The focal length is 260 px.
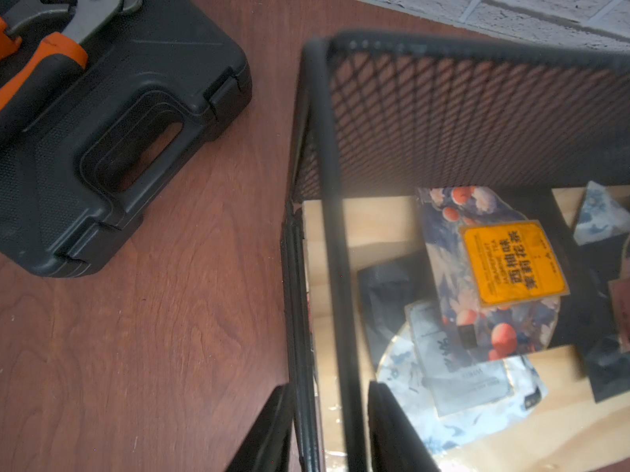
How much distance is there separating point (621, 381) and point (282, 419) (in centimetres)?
18.8

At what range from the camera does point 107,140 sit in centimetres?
22.5

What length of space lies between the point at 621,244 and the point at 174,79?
333mm

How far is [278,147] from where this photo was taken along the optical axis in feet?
0.989

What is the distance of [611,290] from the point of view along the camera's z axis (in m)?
0.142

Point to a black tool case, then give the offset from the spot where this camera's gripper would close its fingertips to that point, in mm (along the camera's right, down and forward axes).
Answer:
(82, 143), offset (-182, -117, 119)

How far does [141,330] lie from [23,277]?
0.112 m

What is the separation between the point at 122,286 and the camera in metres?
0.271

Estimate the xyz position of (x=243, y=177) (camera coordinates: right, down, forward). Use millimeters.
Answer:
(-77, -59, 293)

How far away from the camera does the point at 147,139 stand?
0.261 metres

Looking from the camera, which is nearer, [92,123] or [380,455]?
[380,455]

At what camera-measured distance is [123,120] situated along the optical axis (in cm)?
22.6

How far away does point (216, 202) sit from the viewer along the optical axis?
0.944 ft

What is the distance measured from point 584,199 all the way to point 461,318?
0.374 feet

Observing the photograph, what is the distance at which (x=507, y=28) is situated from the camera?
1.178 feet

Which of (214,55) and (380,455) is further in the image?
(214,55)

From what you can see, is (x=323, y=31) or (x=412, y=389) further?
(x=323, y=31)

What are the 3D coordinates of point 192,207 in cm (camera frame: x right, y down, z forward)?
(-12.5, -2.7, 28.4)
